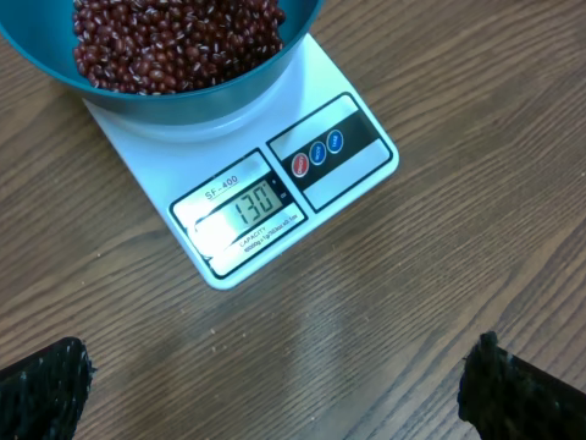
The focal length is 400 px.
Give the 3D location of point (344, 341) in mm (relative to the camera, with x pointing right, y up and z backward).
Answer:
(33, -77, -252)

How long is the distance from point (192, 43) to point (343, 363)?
0.213 meters

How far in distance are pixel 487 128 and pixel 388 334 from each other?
0.168 meters

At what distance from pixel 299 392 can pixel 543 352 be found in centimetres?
16.4

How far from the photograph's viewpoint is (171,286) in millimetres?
248

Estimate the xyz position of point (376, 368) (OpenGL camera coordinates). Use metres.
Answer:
(0.053, -0.093, -0.250)

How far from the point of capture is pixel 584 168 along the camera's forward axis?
0.973 feet

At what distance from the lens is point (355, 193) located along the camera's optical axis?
0.851 ft

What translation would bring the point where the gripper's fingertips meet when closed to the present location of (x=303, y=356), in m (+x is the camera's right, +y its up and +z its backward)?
(0.009, -0.051, -0.152)

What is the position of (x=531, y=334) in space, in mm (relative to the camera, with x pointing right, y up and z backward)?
(159, -76, -265)

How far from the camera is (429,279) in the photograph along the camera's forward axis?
26.6cm

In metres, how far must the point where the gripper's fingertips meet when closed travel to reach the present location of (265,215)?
0.158

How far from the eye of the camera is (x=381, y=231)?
27.0cm

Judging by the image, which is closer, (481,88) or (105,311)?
(105,311)

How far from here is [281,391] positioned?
24.1 centimetres

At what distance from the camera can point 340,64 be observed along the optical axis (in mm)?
296

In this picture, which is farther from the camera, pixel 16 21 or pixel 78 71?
pixel 78 71

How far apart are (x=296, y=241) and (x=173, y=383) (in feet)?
0.371

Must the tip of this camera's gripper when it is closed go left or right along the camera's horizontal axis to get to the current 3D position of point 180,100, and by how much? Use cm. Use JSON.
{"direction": "left", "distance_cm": 4.6}

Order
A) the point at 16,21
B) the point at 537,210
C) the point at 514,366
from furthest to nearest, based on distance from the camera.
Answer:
1. the point at 537,210
2. the point at 16,21
3. the point at 514,366

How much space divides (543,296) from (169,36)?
293 millimetres

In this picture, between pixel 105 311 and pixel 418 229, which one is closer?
pixel 105 311

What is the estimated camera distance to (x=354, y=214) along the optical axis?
27.1cm

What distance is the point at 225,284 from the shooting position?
0.781ft

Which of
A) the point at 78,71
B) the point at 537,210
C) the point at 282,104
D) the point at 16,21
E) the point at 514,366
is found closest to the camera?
the point at 514,366

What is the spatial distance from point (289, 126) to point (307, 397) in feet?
0.559

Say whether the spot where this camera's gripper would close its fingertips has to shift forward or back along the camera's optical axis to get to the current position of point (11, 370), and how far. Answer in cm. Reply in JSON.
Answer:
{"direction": "back", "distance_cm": 2.2}
